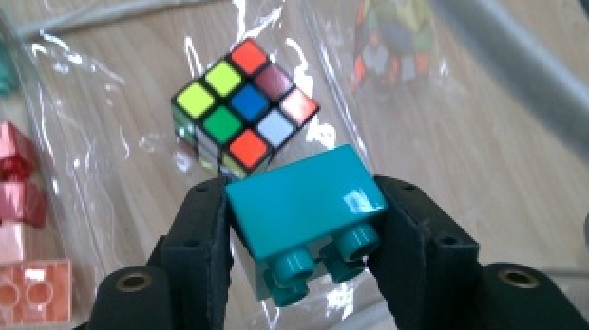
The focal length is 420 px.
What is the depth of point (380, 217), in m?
0.089
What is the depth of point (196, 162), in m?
0.260
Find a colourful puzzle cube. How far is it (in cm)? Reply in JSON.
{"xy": [242, 109], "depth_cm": 21.1}
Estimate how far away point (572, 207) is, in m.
0.305
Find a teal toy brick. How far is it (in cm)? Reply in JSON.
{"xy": [303, 211], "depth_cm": 8.8}
